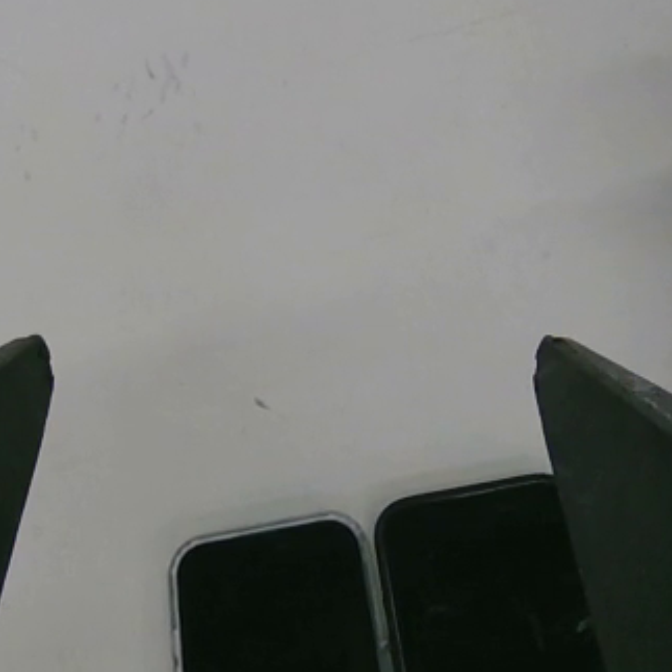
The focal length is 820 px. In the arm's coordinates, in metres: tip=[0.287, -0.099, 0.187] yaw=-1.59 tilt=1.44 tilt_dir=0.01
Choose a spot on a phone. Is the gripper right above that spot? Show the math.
Phone: pixel (279, 635)
Going straight down, the gripper lands at: (397, 550)
Offset right in the picture: about -0.043 m
Offset up in the picture: about -0.027 m
Picture right, in the arm's axes = (cos(yaw), sin(yaw)) = (cos(-1.59), sin(-1.59)) = (-0.019, -1.000)
Picture up, in the arm's axes = (-sin(yaw), cos(yaw)) = (1.000, -0.019)
Move = offset right * picture right + offset up * picture up = -0.043 * (-0.019, -1.000) + (-0.027) * (1.000, -0.019) = (-0.026, 0.044) m
New position = tip + move = (0.287, -0.099) + (-0.026, 0.044) = (0.261, -0.055) m
Distance to move = sqrt((-0.026)^2 + 0.044^2) = 0.051 m
Lined up (within 0.02 m)? 0.051 >= 0.02, so no
